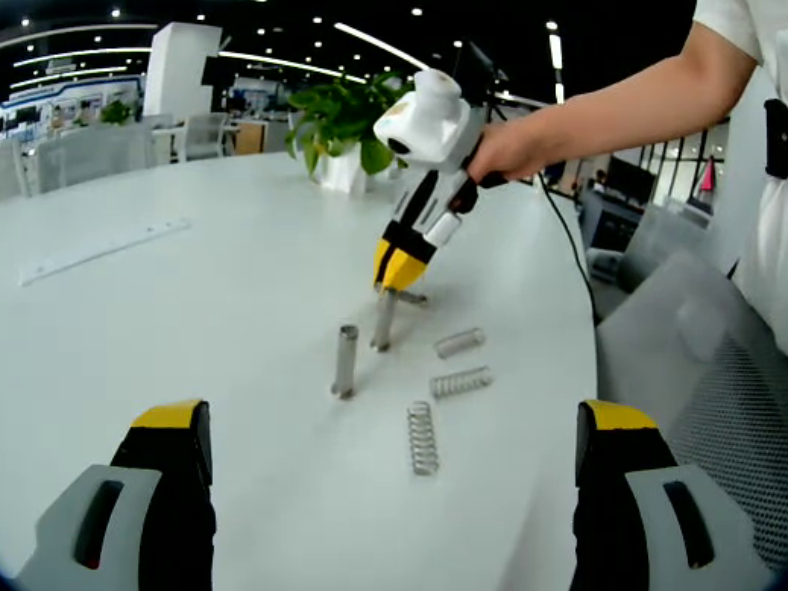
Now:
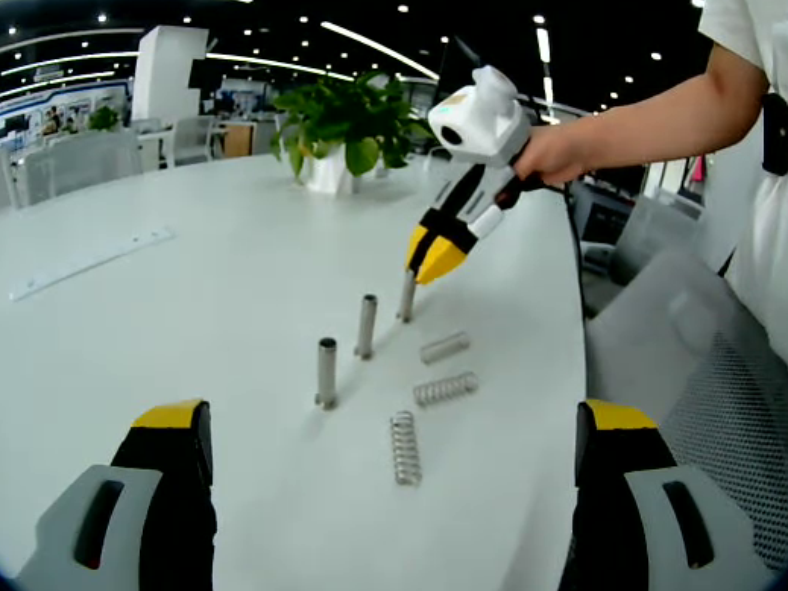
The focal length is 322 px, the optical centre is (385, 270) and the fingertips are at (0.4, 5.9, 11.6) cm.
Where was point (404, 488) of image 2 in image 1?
[420, 479]
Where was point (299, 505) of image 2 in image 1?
[312, 495]
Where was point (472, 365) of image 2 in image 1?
[487, 360]
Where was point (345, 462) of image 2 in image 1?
[361, 452]
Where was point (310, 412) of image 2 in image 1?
[326, 402]
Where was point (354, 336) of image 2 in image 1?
[372, 328]
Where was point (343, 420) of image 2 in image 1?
[359, 410]
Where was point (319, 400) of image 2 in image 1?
[336, 390]
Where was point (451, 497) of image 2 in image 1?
[466, 489]
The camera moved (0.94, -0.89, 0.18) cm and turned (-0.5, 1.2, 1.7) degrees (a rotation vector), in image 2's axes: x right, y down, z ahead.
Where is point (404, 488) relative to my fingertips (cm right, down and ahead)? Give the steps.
In image 1: (420, 479)
Lens distortion: too large to triangulate
Depth ≈ 16.3 cm
Right of the camera ≈ 1.1 cm
Down from the camera ≈ 13.3 cm
From the fingertips = (right, down, depth) - fingertips = (1.1, 13.3, 16.3) - (0.4, 5.9, 11.6) = (0.7, 7.4, 4.7) cm
Between the fingers? no
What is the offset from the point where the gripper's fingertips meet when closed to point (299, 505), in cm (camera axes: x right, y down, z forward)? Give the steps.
In image 1: (312, 495)
Lens distortion: too large to triangulate
Depth ≈ 14.3 cm
Right of the camera ≈ -4.9 cm
Down from the camera ≈ 13.4 cm
From the fingertips = (right, down, depth) - fingertips = (-4.9, 13.4, 14.3) - (0.4, 5.9, 11.6) = (-5.3, 7.5, 2.7) cm
Between the fingers? no
